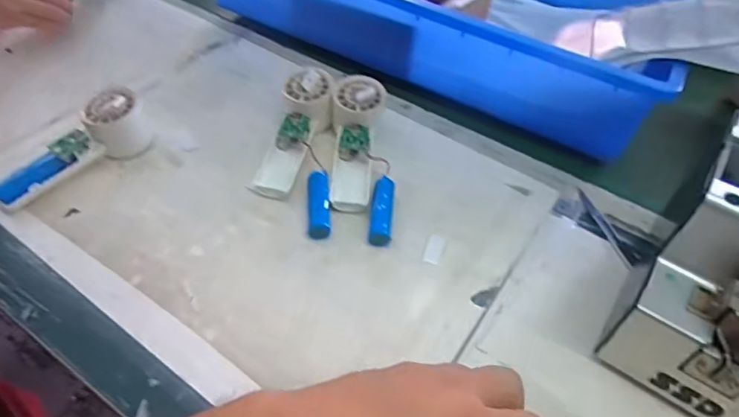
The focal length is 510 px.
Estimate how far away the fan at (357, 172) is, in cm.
52.6
